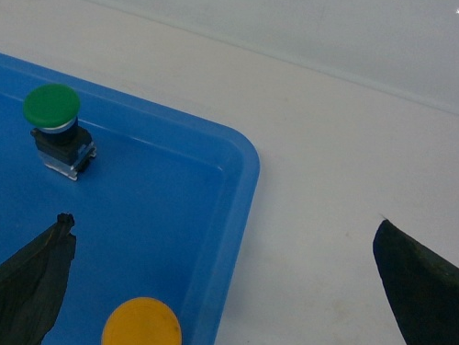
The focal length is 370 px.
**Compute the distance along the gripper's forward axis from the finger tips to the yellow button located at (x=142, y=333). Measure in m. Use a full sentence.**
The gripper's remaining advance to be level with the yellow button located at (x=142, y=333) is 0.035 m.

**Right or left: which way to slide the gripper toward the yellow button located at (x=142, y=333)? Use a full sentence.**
To line up with the yellow button located at (x=142, y=333), the gripper must shift left.

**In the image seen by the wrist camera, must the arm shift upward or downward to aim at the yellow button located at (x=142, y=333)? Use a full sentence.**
To aim directly at the yellow button located at (x=142, y=333), the end effector must shift, in its own camera frame, down.

